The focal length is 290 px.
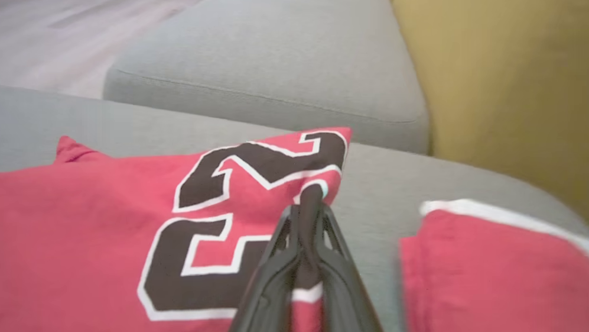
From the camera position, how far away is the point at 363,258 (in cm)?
18.7

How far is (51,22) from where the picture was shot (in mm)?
1460

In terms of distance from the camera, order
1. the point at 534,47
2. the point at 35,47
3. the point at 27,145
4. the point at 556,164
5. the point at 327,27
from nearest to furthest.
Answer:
the point at 27,145
the point at 534,47
the point at 556,164
the point at 327,27
the point at 35,47

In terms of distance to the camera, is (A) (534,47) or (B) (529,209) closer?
(B) (529,209)

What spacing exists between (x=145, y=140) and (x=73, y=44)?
54.87 inches

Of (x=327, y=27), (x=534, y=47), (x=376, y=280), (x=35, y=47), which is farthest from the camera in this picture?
(x=35, y=47)

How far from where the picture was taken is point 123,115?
11.71 inches

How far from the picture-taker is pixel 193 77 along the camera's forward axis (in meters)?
0.448

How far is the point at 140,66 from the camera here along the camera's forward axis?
0.457 metres

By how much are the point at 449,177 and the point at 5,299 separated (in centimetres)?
34.1

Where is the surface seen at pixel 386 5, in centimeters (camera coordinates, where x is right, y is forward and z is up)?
(28.9, 93.8, 50.1)

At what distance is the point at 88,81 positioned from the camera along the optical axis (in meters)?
1.069

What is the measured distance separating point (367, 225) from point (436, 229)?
5.0 centimetres

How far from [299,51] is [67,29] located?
4.817ft

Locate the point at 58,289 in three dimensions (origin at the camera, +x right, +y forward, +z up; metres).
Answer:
(-0.116, 0.138, -0.060)

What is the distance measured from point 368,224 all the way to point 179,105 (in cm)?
34.9

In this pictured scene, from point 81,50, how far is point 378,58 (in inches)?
50.54

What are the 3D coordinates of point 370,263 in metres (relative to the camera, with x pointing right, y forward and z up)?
(0.050, 0.185, -0.064)

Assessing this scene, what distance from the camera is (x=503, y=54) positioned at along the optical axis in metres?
0.364

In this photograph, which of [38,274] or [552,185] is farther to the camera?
[552,185]

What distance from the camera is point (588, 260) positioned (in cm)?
14.9

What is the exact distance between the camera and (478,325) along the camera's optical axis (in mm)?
132

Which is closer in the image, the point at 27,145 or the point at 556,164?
the point at 27,145
